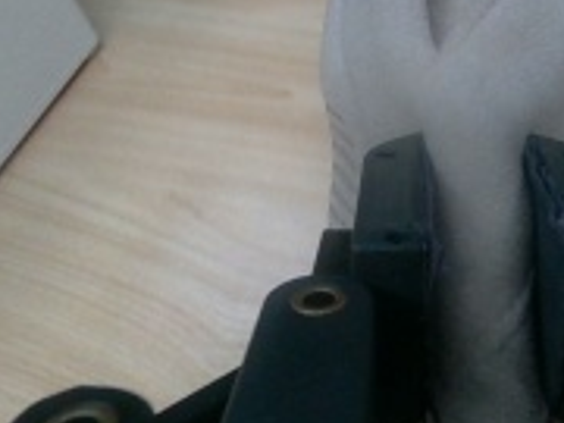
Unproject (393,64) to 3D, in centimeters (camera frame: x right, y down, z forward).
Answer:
(1.7, -2.2, 10.0)

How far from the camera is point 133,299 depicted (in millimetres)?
248

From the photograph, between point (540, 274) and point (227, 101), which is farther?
point (227, 101)

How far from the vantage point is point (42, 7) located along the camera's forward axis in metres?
0.30

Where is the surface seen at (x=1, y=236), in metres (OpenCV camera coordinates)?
(-0.103, 0.009, 0.280)

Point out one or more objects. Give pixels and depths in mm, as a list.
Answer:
- grey glove (493, 26): 95 mm

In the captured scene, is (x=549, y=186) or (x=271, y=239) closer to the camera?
(x=549, y=186)

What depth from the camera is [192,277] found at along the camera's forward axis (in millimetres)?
246

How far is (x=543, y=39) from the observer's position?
94 mm

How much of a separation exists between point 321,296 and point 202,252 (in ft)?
0.60

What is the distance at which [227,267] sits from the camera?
0.803ft

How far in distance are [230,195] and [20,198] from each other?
0.283 feet

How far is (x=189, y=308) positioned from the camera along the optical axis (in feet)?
0.79

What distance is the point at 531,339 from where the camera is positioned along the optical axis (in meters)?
0.08

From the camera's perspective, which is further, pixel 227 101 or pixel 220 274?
pixel 227 101

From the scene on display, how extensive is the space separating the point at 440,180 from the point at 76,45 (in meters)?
0.26

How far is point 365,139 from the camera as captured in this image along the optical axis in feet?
0.35
